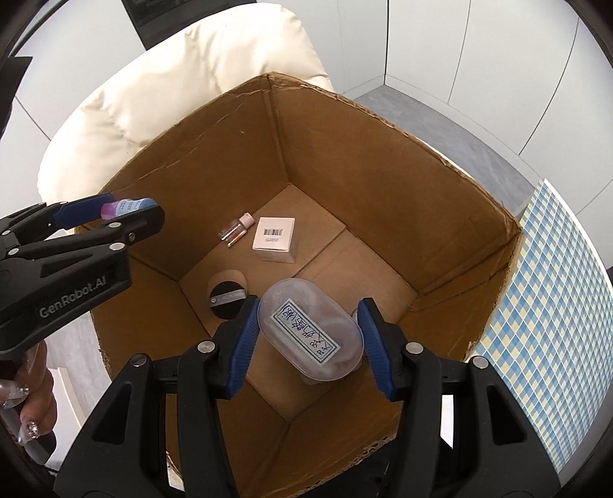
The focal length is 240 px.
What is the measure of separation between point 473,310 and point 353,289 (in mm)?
215

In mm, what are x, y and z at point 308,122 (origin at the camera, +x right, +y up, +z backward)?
(0, 144, -246)

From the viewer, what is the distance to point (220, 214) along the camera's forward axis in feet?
1.119

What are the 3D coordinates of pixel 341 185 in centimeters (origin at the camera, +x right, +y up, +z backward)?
(4.3, 8.0, -29.6)

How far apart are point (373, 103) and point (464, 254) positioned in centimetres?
123.2

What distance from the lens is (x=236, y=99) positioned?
0.739ft

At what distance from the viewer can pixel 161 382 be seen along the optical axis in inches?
2.40

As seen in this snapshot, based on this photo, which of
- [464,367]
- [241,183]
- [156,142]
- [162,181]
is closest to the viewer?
[464,367]

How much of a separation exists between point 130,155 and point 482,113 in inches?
53.73

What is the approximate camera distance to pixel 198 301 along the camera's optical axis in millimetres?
347

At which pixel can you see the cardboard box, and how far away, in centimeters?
(383, 161), 20.7 centimeters

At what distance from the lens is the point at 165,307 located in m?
0.262

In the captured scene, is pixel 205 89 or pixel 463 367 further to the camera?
pixel 205 89

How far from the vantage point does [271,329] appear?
111 millimetres

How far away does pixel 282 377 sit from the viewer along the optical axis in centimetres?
29.6

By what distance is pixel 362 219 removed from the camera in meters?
0.320

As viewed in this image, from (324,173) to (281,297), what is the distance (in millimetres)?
229

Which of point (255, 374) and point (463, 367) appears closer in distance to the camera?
point (463, 367)
